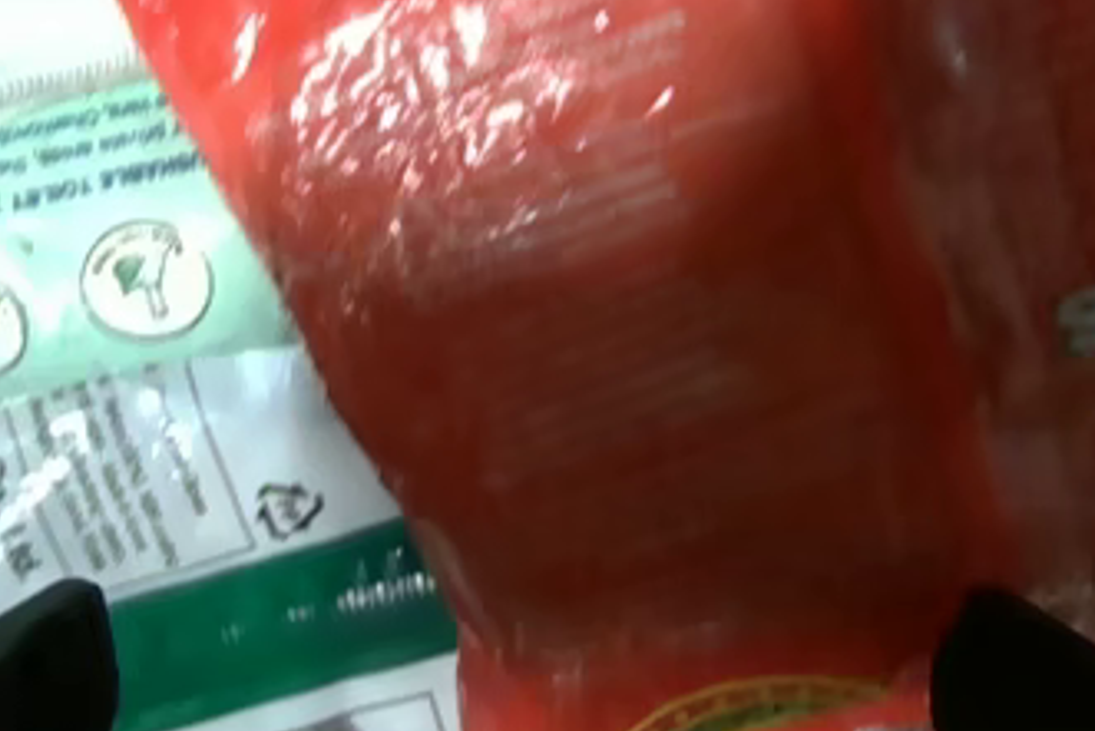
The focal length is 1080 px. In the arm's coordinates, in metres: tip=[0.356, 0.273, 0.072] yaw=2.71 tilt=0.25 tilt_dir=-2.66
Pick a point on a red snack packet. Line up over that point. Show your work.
Red snack packet: pixel (762, 143)
Where the gripper would land: (500, 614)
Gap right in the picture: about 0.018 m
Gap up in the picture: about 0.046 m
Picture right, in the arm's axes = (cos(yaw), sin(yaw)) = (cos(2.71), sin(2.71)) = (-0.908, 0.418)
Picture up, in the arm's axes = (-sin(yaw), cos(yaw)) = (-0.418, -0.908)
Move = gap right * picture right + gap up * picture up = 0.018 * (-0.908, 0.418) + 0.046 * (-0.418, -0.908) = (-0.036, -0.034) m
New position = tip + move = (0.356, 0.273) + (-0.036, -0.034) = (0.320, 0.239) m
Distance to move = sqrt((-0.036)^2 + (-0.034)^2) = 0.050 m
Lined up to begin with (within 0.02 m)? 0.050 >= 0.02, so no
